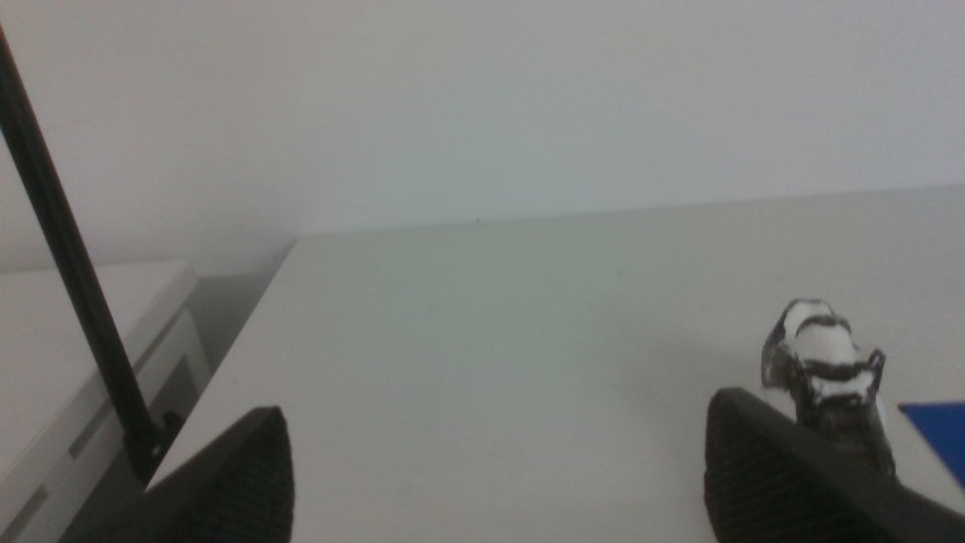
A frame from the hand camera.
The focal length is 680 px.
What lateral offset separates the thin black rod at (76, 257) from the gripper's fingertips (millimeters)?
Left: 266 mm.
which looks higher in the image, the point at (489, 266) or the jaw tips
The point at (489, 266).
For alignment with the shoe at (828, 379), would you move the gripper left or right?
Right.
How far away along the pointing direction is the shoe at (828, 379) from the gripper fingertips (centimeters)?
16 cm.
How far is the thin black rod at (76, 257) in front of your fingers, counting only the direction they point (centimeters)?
32 cm.
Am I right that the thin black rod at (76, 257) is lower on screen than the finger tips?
No.
